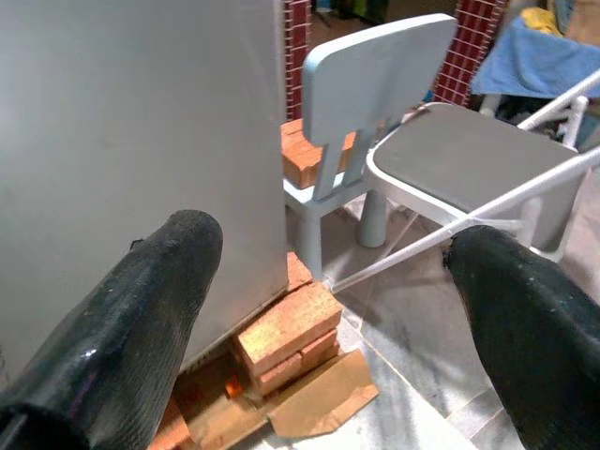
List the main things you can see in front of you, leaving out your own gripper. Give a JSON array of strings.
["small light blue chair", "folding chair with grey seat", "bricks", "piece of cardboard", "large grey panel", "blue cloth", "tiled floor"]
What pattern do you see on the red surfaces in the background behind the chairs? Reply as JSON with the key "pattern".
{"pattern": "grid of small tiles with light lines between them"}
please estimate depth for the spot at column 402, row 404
77.7 centimetres.
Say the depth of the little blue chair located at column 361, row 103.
66.5 centimetres.
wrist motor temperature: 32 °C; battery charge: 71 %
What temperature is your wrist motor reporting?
32 °C
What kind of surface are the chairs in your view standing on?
A grey tiled floor
